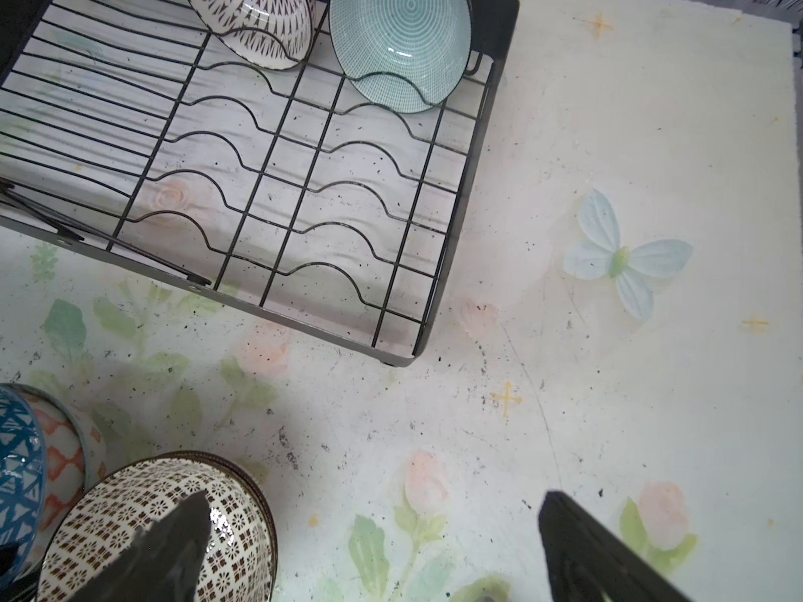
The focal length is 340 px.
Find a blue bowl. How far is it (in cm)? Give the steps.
Position in the image: (407, 38)
Edge pixels: (337, 56), (469, 56)
Apparent span = 469 - 337 = 132 px
Physical span ≈ 10.8 cm
Distance from the camera = focal length · physical span / apparent span = 340 · 10.8 / 132 = 27.8 cm
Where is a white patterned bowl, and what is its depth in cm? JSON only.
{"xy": [140, 492], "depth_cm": 17.7}
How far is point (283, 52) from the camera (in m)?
0.297
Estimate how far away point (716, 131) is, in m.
0.326
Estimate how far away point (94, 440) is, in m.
0.221
